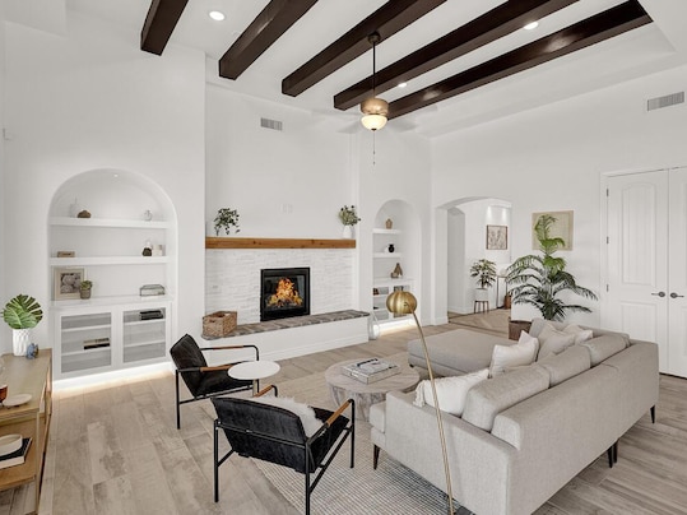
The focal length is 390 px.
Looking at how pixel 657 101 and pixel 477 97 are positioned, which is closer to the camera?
pixel 657 101

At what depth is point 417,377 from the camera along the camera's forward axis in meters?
3.39

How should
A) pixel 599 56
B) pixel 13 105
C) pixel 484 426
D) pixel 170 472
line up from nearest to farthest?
pixel 484 426 → pixel 170 472 → pixel 13 105 → pixel 599 56

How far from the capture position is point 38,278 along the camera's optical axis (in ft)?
13.3

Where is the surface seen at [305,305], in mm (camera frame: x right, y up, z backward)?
(-604, -764, -6269)

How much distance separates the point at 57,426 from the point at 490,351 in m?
4.12

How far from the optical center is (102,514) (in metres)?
2.34

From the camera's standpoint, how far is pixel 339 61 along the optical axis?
4.53 metres

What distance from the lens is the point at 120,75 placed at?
4429 millimetres

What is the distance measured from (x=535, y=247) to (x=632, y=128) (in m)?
1.99

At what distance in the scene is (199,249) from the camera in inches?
197

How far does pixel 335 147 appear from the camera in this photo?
666 cm

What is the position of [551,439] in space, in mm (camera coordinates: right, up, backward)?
(1129, -986, -2088)

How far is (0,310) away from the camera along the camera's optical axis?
3.66m

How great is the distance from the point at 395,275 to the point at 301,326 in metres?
2.65

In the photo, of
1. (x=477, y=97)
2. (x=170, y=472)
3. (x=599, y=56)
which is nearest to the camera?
(x=170, y=472)

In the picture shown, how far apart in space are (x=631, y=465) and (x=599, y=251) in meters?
3.31

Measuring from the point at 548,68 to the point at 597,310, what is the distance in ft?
11.0

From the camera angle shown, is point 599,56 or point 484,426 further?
point 599,56

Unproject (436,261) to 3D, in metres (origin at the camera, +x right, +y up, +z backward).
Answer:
(1.86, -0.09, -7.75)

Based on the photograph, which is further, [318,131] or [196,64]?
[318,131]

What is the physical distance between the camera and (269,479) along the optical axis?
2670 mm

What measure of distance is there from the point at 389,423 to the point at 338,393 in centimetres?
112
